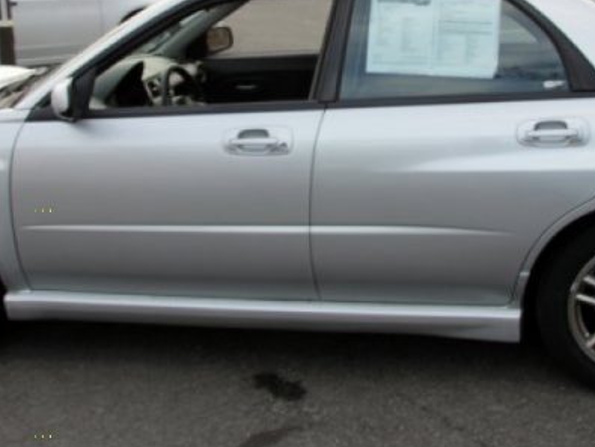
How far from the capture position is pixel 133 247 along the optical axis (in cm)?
402

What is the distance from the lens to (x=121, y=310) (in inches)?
162

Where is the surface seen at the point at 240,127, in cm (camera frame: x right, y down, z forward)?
(-21, -36, 388)

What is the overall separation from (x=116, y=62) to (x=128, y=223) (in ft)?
2.16

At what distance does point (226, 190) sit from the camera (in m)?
3.86

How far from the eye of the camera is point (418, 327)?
386 centimetres

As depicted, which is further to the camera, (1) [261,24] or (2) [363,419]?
(1) [261,24]

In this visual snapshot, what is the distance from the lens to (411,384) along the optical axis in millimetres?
4029

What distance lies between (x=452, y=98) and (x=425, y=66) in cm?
17

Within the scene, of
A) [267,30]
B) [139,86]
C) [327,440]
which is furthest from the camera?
[267,30]

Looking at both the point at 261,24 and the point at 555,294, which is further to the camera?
the point at 261,24

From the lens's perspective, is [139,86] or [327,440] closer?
[327,440]

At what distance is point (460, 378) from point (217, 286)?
1.00m

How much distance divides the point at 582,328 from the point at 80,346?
2.09 meters

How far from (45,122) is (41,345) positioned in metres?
1.02

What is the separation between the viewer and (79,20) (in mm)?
10878

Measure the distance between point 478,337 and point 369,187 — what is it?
2.24 ft

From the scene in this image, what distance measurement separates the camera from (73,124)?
4.05m

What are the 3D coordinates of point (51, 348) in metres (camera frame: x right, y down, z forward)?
(-1.04, 0.52, 4.51)

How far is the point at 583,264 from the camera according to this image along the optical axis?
3702 mm

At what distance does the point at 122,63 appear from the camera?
425 cm

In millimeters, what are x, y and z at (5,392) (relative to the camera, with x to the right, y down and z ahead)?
(-1121, 643, 4119)

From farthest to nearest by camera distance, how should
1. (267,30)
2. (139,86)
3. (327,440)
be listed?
(267,30)
(139,86)
(327,440)
